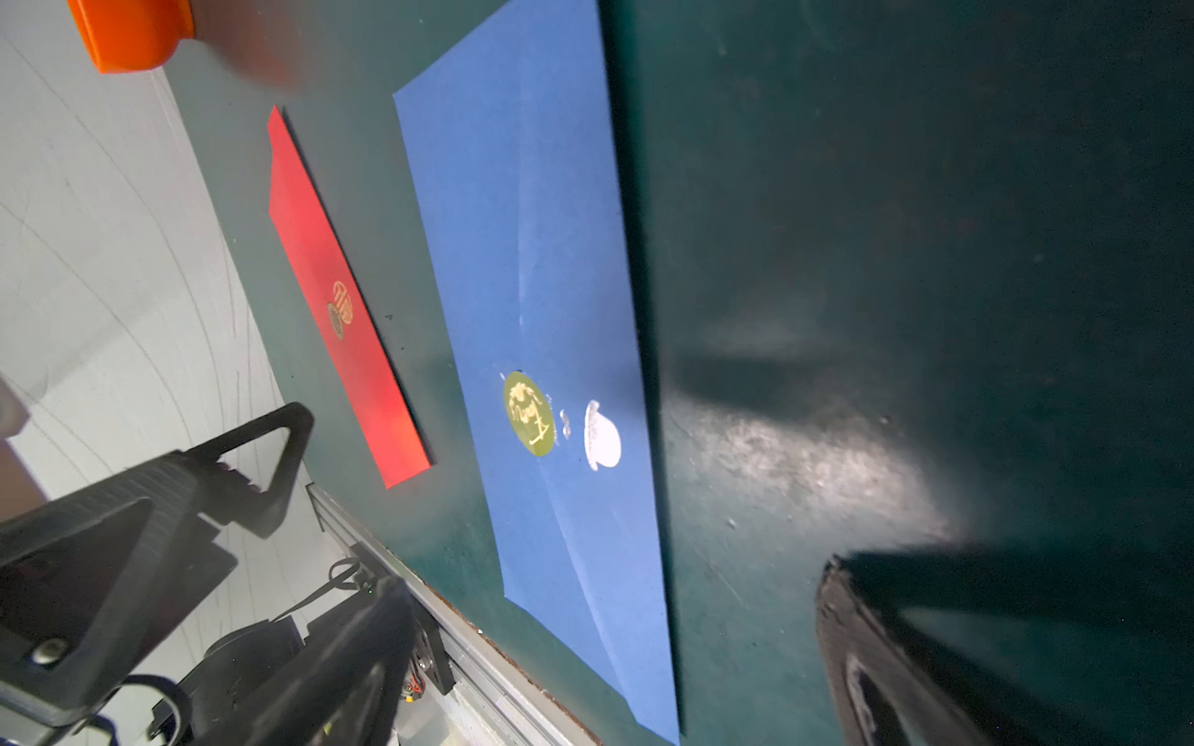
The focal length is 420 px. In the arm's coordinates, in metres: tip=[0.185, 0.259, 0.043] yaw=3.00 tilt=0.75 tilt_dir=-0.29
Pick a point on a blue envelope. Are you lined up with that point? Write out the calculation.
Blue envelope: at (504, 115)
Going straight down, the gripper lands at: (690, 525)
Offset right in the picture ≈ -0.070 m
Offset up in the picture ≈ 0.102 m
Picture right, in the arm's axes = (cos(yaw), sin(yaw)) = (cos(3.00), sin(3.00)) = (-0.990, 0.141)
Picture up, in the arm's axes = (-sin(yaw), cos(yaw)) = (-0.141, -0.990)
Move = offset right × picture right + offset up × picture up = -0.070 × (-0.990, 0.141) + 0.102 × (-0.141, -0.990) = (0.055, -0.111) m
Target = tip + move = (0.185, 0.259) + (0.055, -0.111) = (0.240, 0.148) m
Length of the move = √(0.055² + (-0.111)²) = 0.124 m
Lined up (within 0.02 m)? 0.124 ≥ 0.02, so no
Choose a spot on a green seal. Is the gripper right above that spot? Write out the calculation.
Green seal: at (528, 408)
Going straight down, the gripper lands at: (690, 525)
Offset right in the picture ≈ -0.069 m
Offset up in the picture ≈ 0.011 m
Picture right, in the arm's axes = (cos(yaw), sin(yaw)) = (cos(3.00), sin(3.00)) = (-0.990, 0.141)
Picture up, in the arm's axes = (-sin(yaw), cos(yaw)) = (-0.141, -0.990)
Move = offset right × picture right + offset up × picture up = -0.069 × (-0.990, 0.141) + 0.011 × (-0.141, -0.990) = (0.067, -0.021) m
Target = tip + move = (0.185, 0.259) + (0.067, -0.021) = (0.252, 0.238) m
Length of the move = √(0.067² + (-0.021)²) = 0.070 m
Lined up (within 0.02 m)? 0.070 ≥ 0.02, so no
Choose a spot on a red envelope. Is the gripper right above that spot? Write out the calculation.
Red envelope: at (296, 211)
Going straight down, the gripper lands at: (690, 525)
Offset right in the picture ≈ -0.306 m
Offset up in the picture ≈ 0.071 m
Picture right, in the arm's axes = (cos(yaw), sin(yaw)) = (cos(3.00), sin(3.00)) = (-0.990, 0.141)
Picture up, in the arm's axes = (-sin(yaw), cos(yaw)) = (-0.141, -0.990)
Move = offset right × picture right + offset up × picture up = -0.306 × (-0.990, 0.141) + 0.071 × (-0.141, -0.990) = (0.293, -0.113) m
Target = tip + move = (0.185, 0.259) + (0.293, -0.113) = (0.478, 0.146) m
Length of the move = √(0.293² + (-0.113)²) = 0.314 m
Lined up (within 0.02 m)? 0.314 ≥ 0.02, so no
